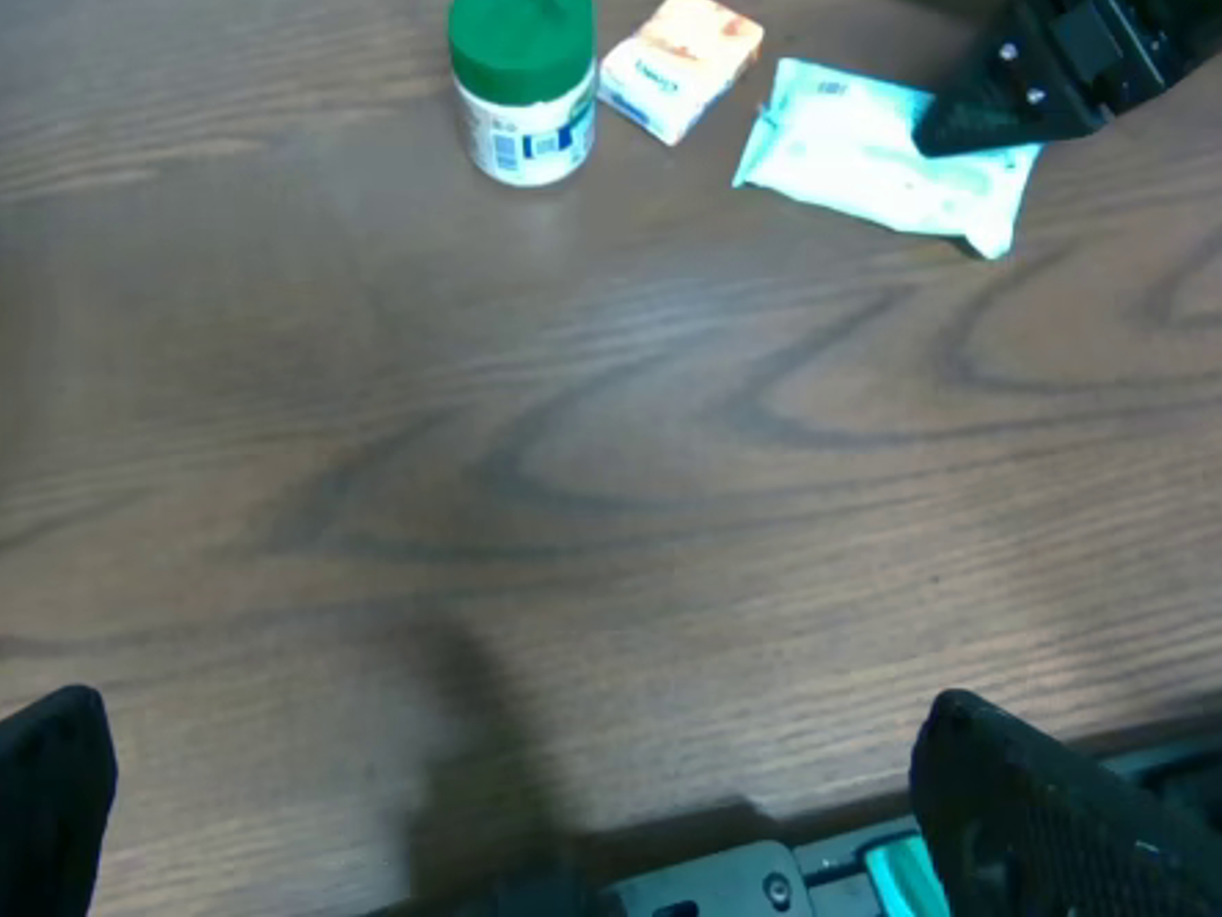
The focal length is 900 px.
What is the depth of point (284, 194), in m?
0.464
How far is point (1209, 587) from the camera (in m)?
0.356
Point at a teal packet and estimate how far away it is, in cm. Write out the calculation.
Location: (832, 155)
Edges: (757, 118), (1022, 193)
Size in the image = √((1022 - 757)² + (193 - 118)²) = 275 px
True size ≈ 12.9 cm
Depth = focal length × true size / size in the image = 900 × 12.9 / 275 = 42.2 cm
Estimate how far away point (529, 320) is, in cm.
42.5
